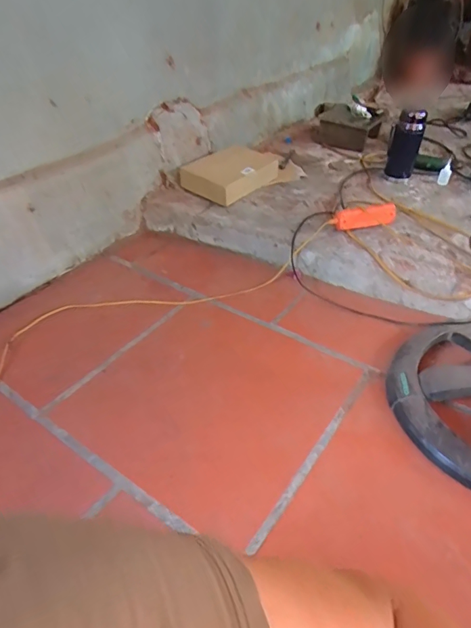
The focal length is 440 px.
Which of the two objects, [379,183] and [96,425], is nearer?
[96,425]

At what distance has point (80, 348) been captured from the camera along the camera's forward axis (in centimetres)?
105.8

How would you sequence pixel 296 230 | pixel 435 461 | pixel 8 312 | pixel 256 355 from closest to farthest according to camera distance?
pixel 435 461
pixel 256 355
pixel 8 312
pixel 296 230

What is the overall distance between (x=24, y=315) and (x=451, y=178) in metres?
1.549

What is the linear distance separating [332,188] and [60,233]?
3.059 ft

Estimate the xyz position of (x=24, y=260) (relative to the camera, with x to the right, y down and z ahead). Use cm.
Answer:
(-59.3, -15.1, 122.3)

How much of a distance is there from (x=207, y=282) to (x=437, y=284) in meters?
0.627

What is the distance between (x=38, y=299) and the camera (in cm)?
121.1

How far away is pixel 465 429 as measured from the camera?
82.1 centimetres

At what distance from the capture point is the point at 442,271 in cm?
115.2

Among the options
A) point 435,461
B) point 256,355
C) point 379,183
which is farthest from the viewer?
point 379,183

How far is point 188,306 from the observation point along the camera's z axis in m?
1.196

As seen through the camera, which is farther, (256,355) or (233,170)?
(233,170)

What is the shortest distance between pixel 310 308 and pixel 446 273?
1.203 ft

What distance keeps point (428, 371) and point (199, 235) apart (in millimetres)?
817

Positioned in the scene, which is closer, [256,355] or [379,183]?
[256,355]

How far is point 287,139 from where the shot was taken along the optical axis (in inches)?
77.93

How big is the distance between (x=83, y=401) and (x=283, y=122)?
1555 millimetres

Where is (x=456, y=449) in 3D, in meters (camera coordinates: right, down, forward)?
(0.398, 0.243, 0.785)

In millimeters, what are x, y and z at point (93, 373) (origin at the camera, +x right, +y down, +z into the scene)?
(-333, 139, 1023)

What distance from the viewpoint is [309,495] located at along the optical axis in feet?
2.506

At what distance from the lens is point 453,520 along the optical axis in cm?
73.3

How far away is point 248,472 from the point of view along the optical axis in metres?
0.839
